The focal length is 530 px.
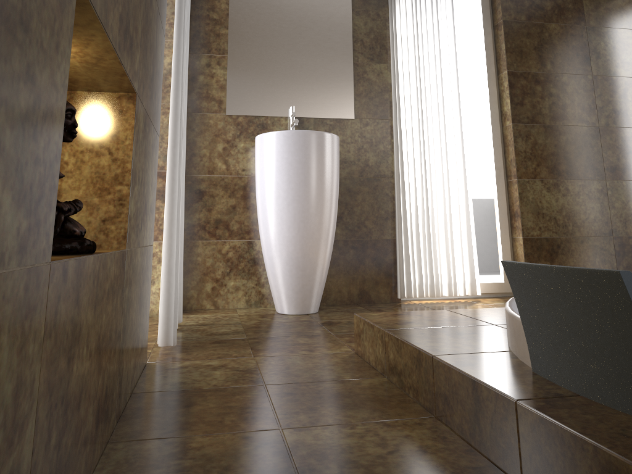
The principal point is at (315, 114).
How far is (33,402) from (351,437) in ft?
2.21

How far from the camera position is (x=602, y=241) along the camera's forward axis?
11.1ft

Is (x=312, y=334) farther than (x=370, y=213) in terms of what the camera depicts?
No

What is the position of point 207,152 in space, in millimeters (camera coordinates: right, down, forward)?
(-614, 214, 3025)

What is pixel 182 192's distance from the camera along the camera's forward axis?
239 cm

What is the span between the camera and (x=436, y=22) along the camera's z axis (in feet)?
11.3

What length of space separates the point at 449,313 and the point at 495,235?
4528 mm

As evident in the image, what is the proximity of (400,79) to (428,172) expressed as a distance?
0.60m

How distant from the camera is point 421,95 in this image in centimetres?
331

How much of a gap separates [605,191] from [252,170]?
229cm

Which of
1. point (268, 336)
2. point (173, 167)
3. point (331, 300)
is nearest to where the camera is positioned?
point (173, 167)

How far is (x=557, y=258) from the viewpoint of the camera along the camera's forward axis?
3.29 m

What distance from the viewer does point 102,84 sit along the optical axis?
1.17 m

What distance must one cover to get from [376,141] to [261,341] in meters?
1.54

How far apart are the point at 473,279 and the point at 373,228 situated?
647mm

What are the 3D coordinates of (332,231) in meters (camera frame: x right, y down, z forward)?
(0.09, 0.60, 2.74)

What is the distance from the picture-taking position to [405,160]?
3.21 meters

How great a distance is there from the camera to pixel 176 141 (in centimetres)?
196

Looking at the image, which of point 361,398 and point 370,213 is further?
point 370,213

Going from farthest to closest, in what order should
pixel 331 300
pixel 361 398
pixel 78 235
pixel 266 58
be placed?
pixel 266 58 > pixel 331 300 > pixel 361 398 > pixel 78 235

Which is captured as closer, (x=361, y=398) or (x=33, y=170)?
(x=33, y=170)

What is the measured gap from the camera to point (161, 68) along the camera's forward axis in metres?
1.81

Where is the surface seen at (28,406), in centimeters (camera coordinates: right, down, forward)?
(-30, 30, 55)
